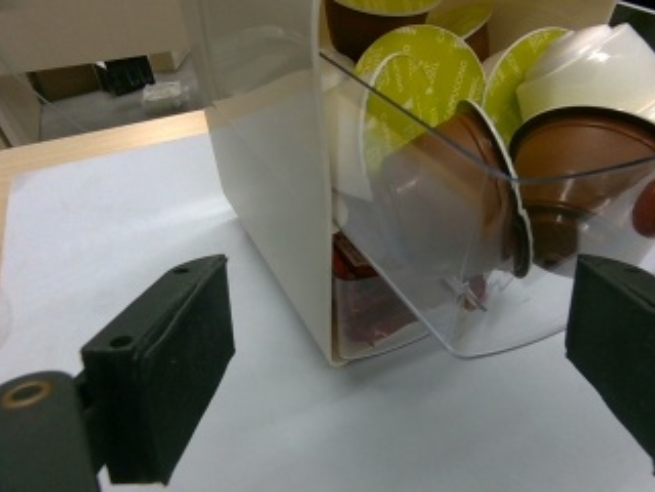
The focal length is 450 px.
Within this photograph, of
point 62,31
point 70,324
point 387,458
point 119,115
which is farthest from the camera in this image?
point 119,115

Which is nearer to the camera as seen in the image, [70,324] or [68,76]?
[70,324]

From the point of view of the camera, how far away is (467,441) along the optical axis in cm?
20.2

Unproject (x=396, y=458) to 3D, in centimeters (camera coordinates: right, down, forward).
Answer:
(3.1, 9.6, 19.8)

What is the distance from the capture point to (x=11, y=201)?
35.1cm

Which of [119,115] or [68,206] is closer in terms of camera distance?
[68,206]

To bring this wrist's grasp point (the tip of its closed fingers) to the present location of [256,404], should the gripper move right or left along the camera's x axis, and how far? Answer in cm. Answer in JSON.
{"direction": "left", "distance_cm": 5.3}

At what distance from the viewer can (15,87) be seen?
5.451 feet

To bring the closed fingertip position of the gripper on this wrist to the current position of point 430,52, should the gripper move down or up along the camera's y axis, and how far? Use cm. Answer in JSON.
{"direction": "up", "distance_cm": 8.0}

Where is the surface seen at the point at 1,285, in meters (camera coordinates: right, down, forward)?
(-0.199, 0.025, 0.288)

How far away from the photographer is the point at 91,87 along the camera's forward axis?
2098mm

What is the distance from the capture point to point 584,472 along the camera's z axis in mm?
189

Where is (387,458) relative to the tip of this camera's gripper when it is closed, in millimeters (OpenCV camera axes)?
(8, 88, 86)

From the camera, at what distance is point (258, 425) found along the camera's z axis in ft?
0.70

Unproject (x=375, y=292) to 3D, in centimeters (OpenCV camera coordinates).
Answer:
(2.0, 1.9, 18.2)

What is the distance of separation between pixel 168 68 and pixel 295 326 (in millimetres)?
2320

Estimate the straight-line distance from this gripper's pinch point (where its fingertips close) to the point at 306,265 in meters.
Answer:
0.09

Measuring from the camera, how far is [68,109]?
6.456ft

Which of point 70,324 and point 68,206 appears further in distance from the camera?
point 68,206

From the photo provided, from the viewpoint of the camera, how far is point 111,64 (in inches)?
77.84

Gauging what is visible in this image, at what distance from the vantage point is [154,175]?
0.37 m

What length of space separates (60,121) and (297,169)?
2086mm

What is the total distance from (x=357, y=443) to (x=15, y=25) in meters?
1.64

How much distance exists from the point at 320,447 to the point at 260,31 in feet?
0.57

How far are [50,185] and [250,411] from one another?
0.27 meters

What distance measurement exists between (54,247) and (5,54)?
1.44m

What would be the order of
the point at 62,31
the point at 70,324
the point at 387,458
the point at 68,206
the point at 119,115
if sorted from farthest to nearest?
the point at 119,115
the point at 62,31
the point at 68,206
the point at 70,324
the point at 387,458
